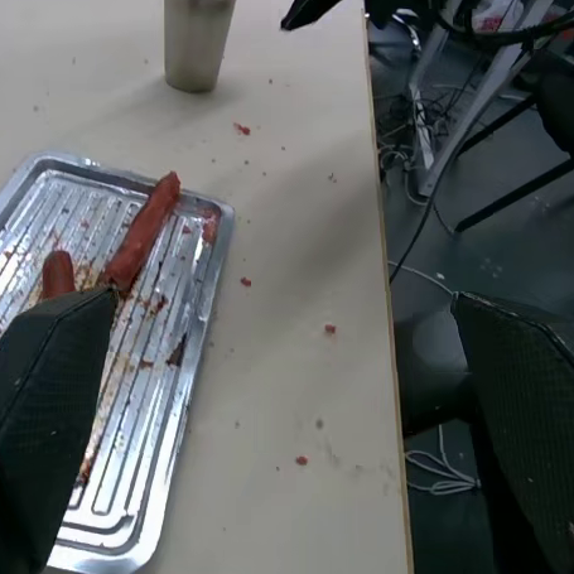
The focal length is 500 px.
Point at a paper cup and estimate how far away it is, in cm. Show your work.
Position in the image: (197, 30)
Edges: (164, 30), (228, 30)
Span in the image = 228 - 164 = 64 px
True span ≈ 5.3 cm
Distance from the camera = focal length · true span / span in the image = 500 · 5.3 / 64 = 41.4 cm
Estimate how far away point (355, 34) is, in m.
0.61
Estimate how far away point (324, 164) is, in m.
0.42
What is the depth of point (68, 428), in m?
0.07
